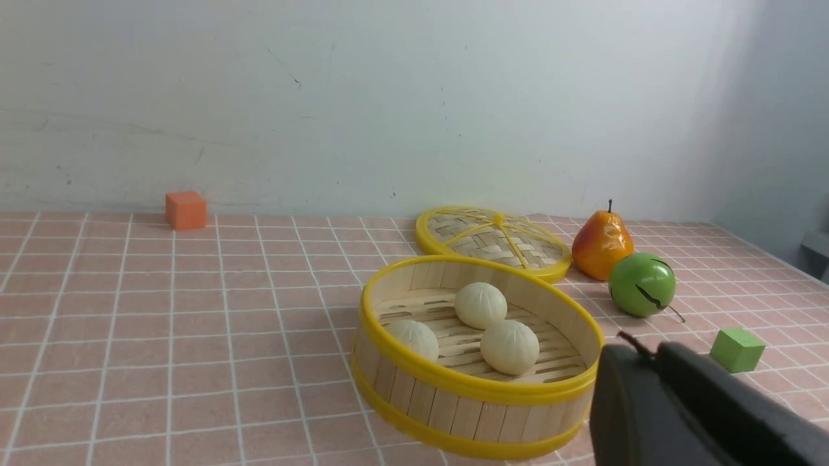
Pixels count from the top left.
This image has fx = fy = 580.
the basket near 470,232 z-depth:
83.5 cm
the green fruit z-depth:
68.6 cm
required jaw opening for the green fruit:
7.5 cm
